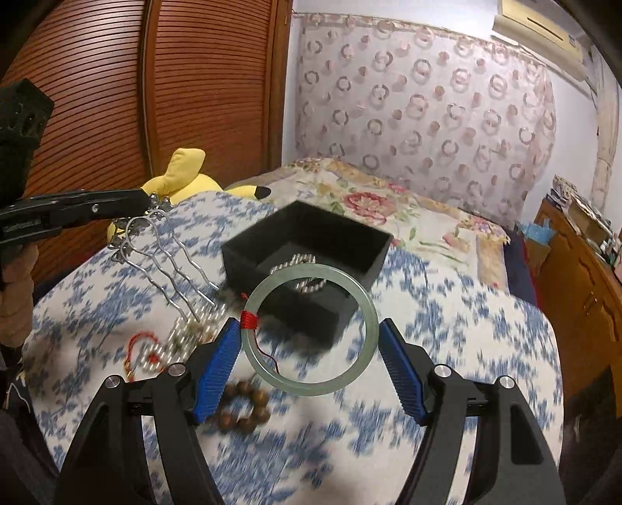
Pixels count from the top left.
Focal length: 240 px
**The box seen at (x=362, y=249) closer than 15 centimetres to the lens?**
No.

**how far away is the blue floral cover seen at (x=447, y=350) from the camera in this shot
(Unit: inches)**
Around 7.8 inches.

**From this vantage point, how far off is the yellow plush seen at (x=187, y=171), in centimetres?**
Around 59.3 centimetres.

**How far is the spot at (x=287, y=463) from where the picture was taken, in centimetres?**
Around 12.2 centimetres.

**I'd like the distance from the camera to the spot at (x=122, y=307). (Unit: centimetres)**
Around 21.0 centimetres.

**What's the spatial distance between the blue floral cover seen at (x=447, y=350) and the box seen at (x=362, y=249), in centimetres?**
Around 14.7 centimetres.

